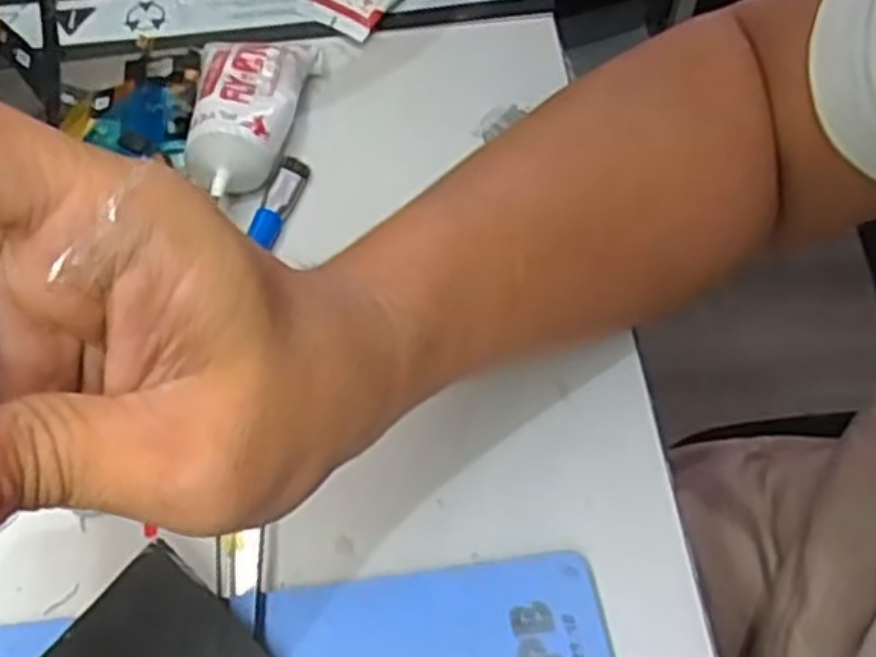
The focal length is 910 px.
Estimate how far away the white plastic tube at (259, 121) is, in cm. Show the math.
Endpoints: (273, 42), (218, 201)
Actual span ≈ 7.9 cm
Apparent span = √((273 - 218)² + (201 - 42)²) = 168 px
Depth = focal length · actual span / apparent span = 910 · 7.9 / 168 = 42.8 cm
